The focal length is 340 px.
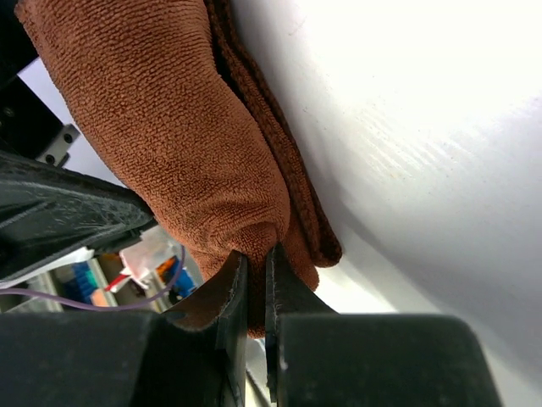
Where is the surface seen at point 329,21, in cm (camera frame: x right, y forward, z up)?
(1.6, 9.2, 5.1)

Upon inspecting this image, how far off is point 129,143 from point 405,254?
0.103 meters

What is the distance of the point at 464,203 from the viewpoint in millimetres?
85

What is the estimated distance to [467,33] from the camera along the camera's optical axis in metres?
0.065

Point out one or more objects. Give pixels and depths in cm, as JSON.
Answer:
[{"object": "brown towel", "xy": [169, 127], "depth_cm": 11.3}]

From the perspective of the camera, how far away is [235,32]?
0.128 meters

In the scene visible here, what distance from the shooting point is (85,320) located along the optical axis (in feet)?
0.111

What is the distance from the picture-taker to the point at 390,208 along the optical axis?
110mm

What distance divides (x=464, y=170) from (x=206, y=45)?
0.291 feet

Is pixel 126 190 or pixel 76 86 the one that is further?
pixel 126 190

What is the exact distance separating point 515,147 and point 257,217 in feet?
0.270

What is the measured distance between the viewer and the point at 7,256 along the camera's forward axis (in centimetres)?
14.8

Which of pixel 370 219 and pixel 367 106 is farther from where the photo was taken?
pixel 370 219

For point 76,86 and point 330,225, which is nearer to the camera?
point 76,86

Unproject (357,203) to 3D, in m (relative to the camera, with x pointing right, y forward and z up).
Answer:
(0.032, 0.124, 0.001)

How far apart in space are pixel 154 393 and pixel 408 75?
82 millimetres

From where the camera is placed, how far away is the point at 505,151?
0.070 meters

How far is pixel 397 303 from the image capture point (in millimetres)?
136
